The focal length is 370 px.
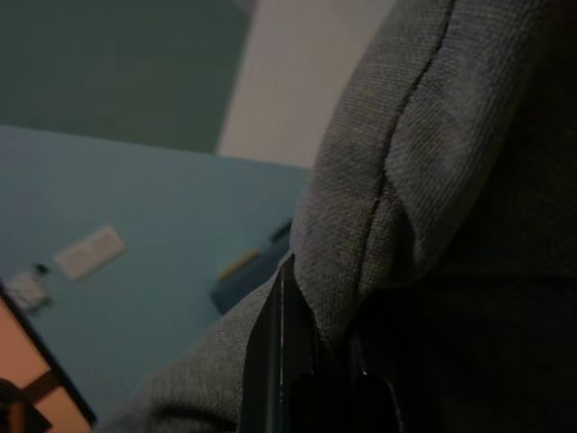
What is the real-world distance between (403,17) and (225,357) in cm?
9.5

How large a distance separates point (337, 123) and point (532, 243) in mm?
45

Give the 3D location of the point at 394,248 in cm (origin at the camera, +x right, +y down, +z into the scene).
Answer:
(2.0, 0.6, 6.8)

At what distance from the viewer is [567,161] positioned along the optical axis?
6.4 cm

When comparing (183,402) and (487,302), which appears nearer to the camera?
(487,302)

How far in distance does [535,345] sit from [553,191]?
0.109 feet

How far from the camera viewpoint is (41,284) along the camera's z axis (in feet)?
3.18

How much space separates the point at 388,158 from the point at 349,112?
1.3cm

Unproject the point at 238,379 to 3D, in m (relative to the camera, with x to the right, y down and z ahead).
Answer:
(-0.014, 0.046, 0.100)

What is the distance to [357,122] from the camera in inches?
2.78

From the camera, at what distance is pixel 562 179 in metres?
0.07

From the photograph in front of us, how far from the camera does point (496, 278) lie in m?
0.08

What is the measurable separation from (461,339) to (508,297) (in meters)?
0.01

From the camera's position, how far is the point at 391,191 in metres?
0.07

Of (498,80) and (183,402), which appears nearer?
(498,80)

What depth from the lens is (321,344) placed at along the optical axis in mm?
73

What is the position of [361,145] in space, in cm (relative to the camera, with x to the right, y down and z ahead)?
(1.4, -1.3, 6.9)

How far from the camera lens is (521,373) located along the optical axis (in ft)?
0.26

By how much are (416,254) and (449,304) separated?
0.02m

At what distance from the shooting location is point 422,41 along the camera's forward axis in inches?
2.60

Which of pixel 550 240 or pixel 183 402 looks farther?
pixel 183 402
